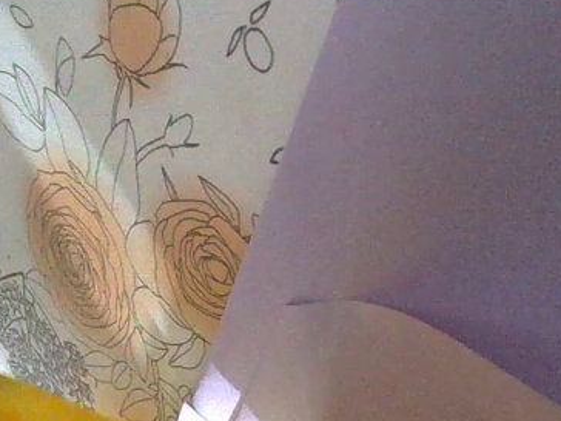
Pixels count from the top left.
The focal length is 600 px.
how far away is pixel (464, 309) from the camera in this shot
~6.7 centimetres.
Camera-to-lilac paper @ (555, 110) range?
~5.5 centimetres.
Along the viewing direction, how far away is pixel (247, 252)?
~9.0 centimetres.
How much distance separates the camera from pixel (361, 87)?
~6.8 centimetres.
Measure the straight-line distance from pixel (464, 309) to the lilac paper @ (555, 110).
~2.4 centimetres.
